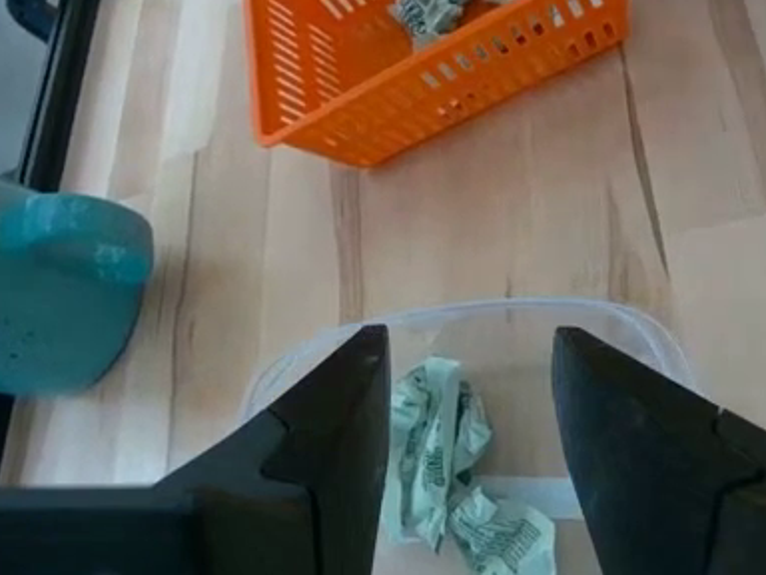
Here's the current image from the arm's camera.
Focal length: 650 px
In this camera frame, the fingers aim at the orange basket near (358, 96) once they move up.
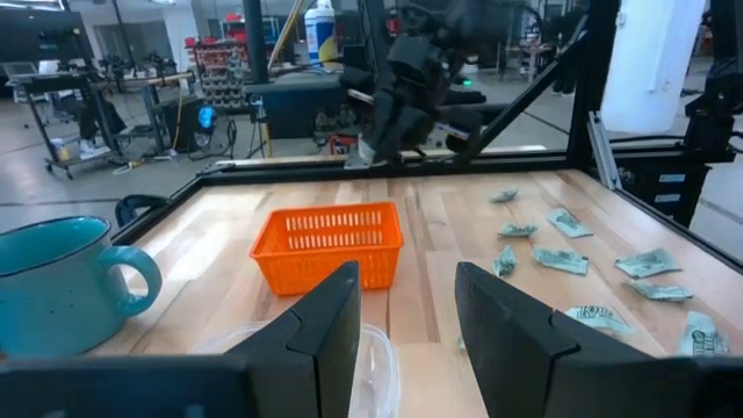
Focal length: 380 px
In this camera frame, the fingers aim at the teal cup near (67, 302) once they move down.
